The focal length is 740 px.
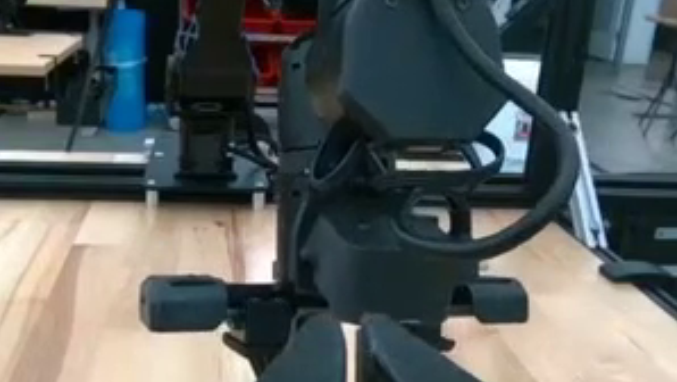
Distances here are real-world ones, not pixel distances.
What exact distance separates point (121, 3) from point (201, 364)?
363.7 cm

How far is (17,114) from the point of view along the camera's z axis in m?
2.429

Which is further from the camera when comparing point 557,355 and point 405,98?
point 557,355

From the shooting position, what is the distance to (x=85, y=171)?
30.00 inches

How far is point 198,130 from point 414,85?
1.637 ft

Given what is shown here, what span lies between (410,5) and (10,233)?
1.622 feet

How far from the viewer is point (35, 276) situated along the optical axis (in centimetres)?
55.4

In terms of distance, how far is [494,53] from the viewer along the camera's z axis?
0.901 feet

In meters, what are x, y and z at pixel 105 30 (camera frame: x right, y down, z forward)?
(-1.131, -0.772, 3.517)

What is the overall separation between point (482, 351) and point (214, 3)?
36.6 cm

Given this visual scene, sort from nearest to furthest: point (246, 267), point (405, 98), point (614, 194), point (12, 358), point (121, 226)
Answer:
point (405, 98) → point (12, 358) → point (246, 267) → point (121, 226) → point (614, 194)

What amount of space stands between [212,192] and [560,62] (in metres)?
0.377

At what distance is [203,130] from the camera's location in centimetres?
73.2

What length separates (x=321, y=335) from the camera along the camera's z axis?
0.096m

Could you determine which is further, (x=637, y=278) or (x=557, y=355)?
(x=637, y=278)

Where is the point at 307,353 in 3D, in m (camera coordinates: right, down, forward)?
(-0.004, 0.020, 0.089)

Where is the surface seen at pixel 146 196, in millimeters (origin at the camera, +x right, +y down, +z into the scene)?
(-197, 6, 742)

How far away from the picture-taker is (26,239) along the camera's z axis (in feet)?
2.039

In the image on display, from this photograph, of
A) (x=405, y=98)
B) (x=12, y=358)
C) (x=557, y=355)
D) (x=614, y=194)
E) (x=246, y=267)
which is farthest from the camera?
(x=614, y=194)

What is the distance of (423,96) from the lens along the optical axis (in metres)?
0.263

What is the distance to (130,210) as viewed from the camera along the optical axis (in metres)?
0.711

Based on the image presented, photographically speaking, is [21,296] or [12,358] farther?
[21,296]

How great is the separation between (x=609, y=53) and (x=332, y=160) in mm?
4413
